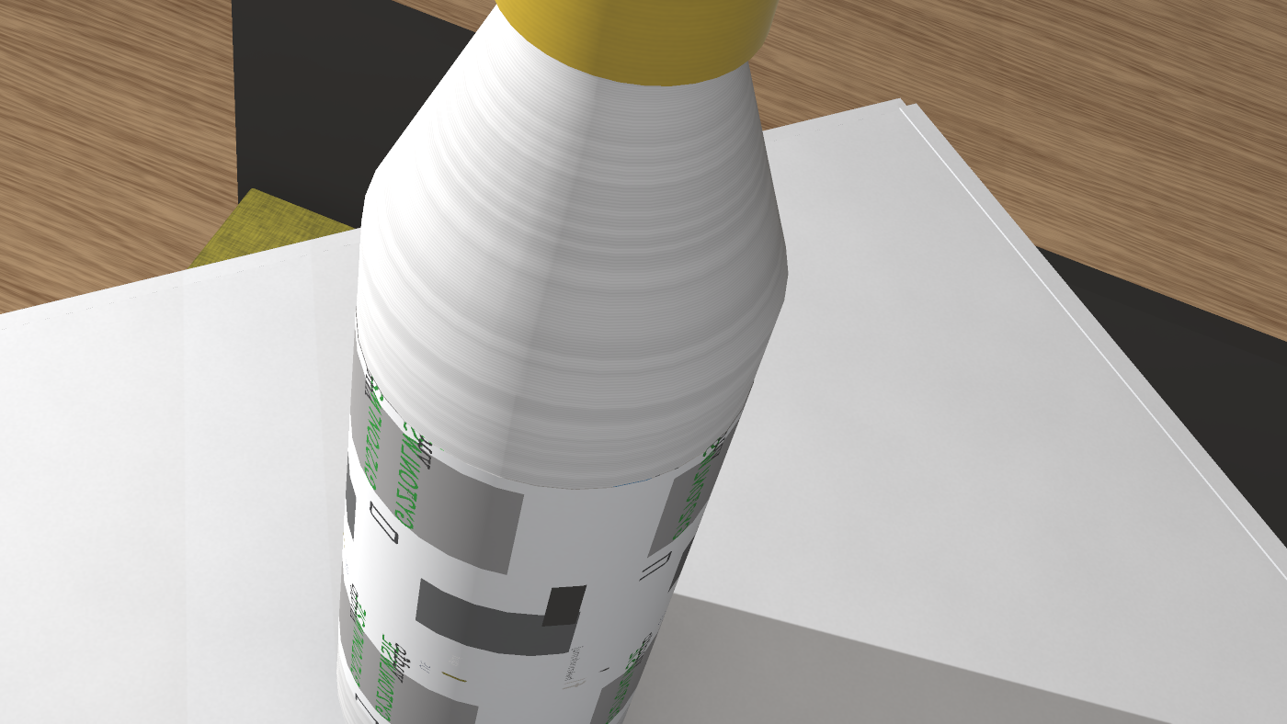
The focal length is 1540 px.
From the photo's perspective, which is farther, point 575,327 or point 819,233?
point 819,233

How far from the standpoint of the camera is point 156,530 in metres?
0.284

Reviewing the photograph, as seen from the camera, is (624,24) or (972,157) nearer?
(624,24)

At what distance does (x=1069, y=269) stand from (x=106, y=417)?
687mm

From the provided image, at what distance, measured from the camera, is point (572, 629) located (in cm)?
21.5

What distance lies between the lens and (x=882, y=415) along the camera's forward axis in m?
0.333

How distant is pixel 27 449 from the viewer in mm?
290

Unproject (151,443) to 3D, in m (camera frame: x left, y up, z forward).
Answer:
(0.095, -0.016, 0.296)

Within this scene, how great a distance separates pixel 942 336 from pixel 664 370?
7.45 inches

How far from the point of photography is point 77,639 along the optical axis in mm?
268

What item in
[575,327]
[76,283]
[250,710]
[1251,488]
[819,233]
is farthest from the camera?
[76,283]

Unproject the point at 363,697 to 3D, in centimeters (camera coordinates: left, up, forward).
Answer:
(4.6, -5.5, 25.0)

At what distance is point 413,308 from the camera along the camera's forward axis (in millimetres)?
175

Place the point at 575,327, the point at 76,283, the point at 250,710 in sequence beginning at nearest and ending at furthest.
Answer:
the point at 575,327 → the point at 250,710 → the point at 76,283

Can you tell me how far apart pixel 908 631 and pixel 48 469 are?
0.547 ft

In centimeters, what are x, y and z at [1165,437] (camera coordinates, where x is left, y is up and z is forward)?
(-11.7, -1.7, 34.4)

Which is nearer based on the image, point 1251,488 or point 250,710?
point 250,710

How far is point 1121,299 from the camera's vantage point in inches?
34.59

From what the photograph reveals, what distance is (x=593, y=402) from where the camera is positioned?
0.173 metres

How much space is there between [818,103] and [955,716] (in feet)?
7.514

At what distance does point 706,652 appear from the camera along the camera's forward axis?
0.948ft

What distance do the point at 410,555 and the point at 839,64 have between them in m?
2.465

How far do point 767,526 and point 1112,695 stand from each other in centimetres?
7.4
